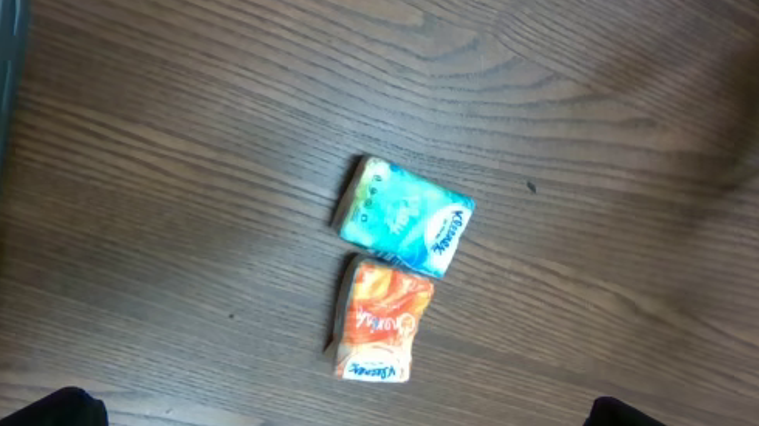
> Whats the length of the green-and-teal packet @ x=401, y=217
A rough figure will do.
75 mm
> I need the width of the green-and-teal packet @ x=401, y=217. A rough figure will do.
53 mm
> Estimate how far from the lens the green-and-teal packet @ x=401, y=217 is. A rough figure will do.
302 mm
